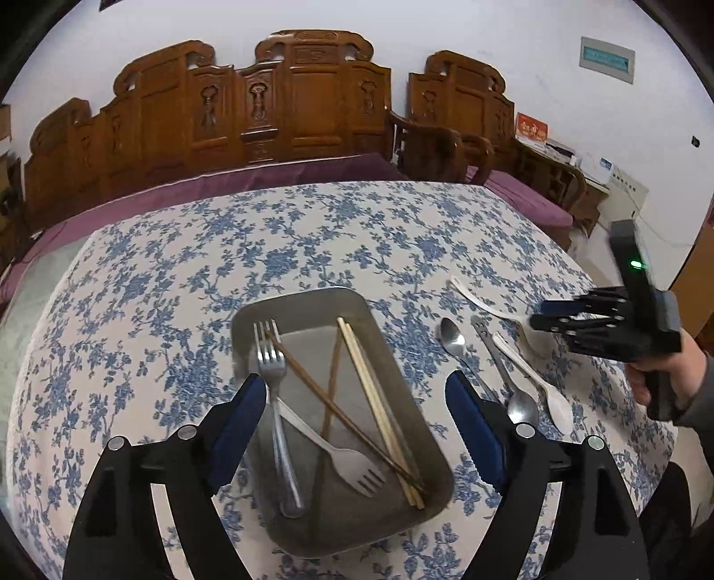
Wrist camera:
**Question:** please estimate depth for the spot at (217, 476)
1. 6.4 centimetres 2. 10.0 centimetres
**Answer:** 1.

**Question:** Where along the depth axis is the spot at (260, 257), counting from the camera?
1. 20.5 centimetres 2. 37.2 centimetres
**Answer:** 2.

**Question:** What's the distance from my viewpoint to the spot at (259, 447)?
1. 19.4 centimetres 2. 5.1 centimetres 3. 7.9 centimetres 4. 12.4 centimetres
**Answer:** 1.

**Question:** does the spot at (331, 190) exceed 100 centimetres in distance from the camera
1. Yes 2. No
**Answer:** 2.

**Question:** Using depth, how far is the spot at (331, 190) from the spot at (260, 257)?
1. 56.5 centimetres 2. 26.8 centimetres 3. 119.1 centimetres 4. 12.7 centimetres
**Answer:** 2.

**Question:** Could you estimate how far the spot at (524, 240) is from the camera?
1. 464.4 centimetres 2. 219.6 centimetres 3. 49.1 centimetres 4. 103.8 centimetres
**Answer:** 3.

